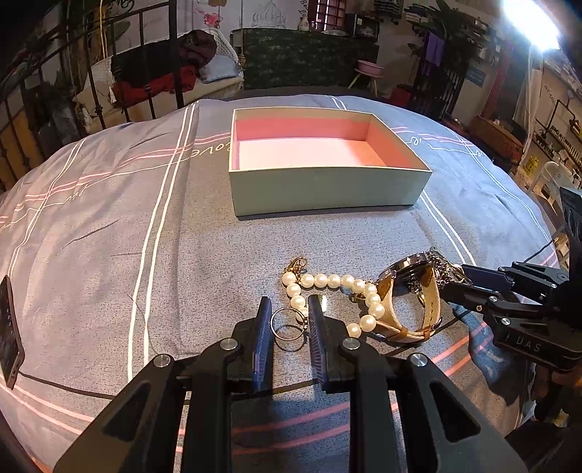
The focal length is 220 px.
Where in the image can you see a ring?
(289, 328)

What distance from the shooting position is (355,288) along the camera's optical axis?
0.146m

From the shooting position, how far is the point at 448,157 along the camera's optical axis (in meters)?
0.334

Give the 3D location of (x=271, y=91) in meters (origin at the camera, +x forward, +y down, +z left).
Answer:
(1.947, -1.622, 0.206)

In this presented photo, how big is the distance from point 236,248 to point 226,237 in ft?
0.050

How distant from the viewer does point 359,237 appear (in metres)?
0.191

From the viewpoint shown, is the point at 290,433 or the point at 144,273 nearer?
the point at 290,433

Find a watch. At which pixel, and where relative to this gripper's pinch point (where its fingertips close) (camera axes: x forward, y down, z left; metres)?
[411, 291], offset (0.028, 0.003, -0.098)

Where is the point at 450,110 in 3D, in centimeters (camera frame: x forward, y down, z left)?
(173.6, -156.8, -185.2)

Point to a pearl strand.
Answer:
(327, 281)

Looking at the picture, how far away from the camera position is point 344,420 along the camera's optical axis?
97mm

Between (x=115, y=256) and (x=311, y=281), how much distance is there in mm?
186

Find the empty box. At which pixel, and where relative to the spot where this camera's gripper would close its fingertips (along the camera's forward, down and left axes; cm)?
(327, 189), offset (6.0, -8.4, -3.3)

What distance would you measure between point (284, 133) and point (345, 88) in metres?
2.781

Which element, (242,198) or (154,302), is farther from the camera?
(242,198)

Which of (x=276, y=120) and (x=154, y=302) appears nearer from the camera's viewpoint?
(x=154, y=302)

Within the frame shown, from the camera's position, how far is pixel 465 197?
25.3cm

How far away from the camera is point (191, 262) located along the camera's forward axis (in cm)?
16.6

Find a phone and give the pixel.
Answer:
[9,331]

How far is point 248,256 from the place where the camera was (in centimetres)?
17.1

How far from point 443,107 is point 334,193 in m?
2.694

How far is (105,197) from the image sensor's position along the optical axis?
21.9 cm
